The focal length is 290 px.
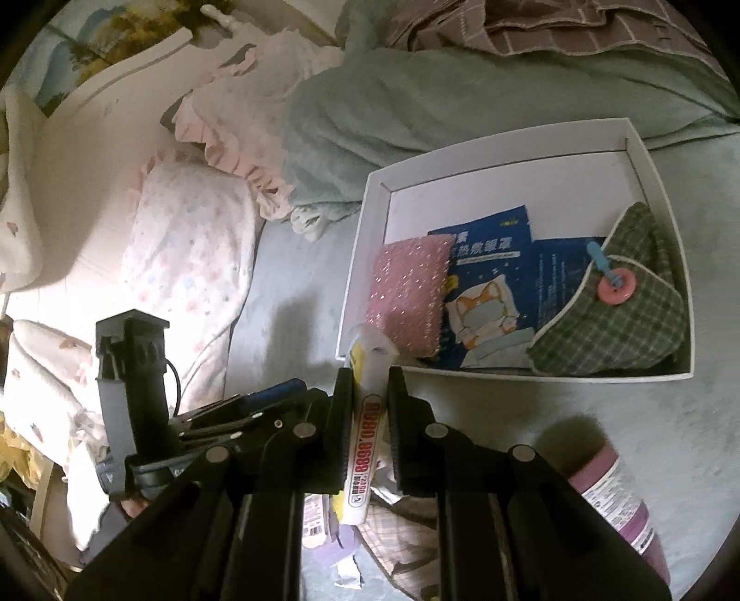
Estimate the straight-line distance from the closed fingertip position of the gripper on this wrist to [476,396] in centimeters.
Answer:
10.3

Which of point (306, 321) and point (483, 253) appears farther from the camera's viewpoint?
point (306, 321)

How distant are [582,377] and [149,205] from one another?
0.751 meters

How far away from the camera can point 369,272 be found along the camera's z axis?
27.8 centimetres

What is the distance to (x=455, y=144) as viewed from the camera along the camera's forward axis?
218 millimetres

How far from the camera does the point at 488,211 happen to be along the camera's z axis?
8.75 inches

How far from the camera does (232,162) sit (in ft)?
1.860

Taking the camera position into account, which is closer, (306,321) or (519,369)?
(519,369)

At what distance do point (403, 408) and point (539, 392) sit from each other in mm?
125

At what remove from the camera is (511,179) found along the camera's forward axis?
0.214 meters

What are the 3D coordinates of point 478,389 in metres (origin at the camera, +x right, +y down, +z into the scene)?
(0.081, 0.061, 0.190)

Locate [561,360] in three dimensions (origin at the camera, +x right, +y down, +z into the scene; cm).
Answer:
(10.4, 3.0, 12.5)

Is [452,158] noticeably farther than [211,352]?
No

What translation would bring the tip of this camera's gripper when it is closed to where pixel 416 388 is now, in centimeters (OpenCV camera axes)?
(3.9, 3.2, 9.7)

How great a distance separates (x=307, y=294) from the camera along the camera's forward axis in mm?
390

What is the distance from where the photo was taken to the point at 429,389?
0.714 ft

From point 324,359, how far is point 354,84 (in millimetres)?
324

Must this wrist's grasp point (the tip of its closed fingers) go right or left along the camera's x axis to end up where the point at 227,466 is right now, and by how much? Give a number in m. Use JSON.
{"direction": "left", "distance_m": 0.039}

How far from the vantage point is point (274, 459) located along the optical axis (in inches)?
2.59

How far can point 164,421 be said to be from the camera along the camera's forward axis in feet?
0.506

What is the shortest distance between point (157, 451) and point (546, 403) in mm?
241

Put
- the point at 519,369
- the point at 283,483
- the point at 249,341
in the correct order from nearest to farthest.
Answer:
the point at 283,483 → the point at 519,369 → the point at 249,341

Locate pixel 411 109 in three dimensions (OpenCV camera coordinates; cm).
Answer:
(4.5, -19.8, 23.7)

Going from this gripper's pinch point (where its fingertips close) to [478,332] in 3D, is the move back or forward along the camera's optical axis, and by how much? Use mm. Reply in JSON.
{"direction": "forward", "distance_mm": 70}

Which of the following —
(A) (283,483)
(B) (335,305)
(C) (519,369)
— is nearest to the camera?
(A) (283,483)

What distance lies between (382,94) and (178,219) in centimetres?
49.3
